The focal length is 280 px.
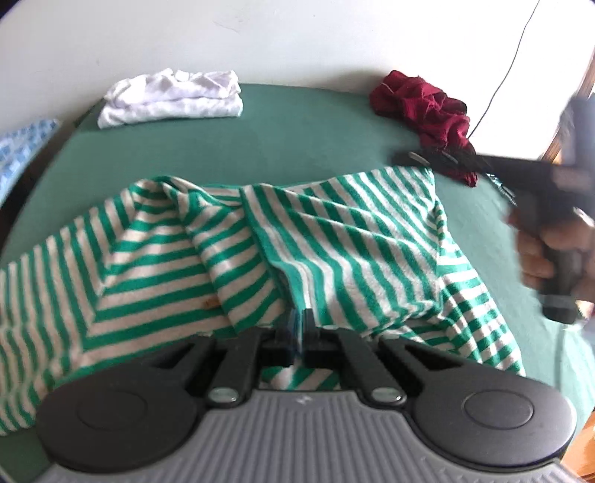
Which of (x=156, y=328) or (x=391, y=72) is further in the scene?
(x=391, y=72)

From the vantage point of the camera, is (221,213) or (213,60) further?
(213,60)

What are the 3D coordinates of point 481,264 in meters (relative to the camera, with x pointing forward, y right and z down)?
(0.293, 0.215, 0.019)

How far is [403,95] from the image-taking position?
523 mm

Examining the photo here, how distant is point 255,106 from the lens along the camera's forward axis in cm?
45.0

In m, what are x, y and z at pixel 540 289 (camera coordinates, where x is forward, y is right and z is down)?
(0.154, 0.178, 0.031)

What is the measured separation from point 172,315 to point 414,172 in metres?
0.303

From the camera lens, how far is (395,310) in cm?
19.5

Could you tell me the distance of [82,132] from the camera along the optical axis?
1.044ft

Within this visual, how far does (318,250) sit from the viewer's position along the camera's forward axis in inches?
8.88

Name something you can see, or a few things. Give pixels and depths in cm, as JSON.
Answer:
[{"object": "green-and-white striped garment", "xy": [335, 238], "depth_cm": 23.7}, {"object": "pale wall", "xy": [298, 37], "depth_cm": 48.1}]

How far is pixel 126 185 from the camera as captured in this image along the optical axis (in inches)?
10.25

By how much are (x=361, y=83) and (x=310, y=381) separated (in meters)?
0.681

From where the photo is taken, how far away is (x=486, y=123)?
0.773 m

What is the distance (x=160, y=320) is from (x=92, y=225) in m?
0.124

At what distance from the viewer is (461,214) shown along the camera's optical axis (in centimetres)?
35.6

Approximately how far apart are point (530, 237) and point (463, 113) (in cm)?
58.4

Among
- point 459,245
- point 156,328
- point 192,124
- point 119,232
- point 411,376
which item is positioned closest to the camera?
point 411,376
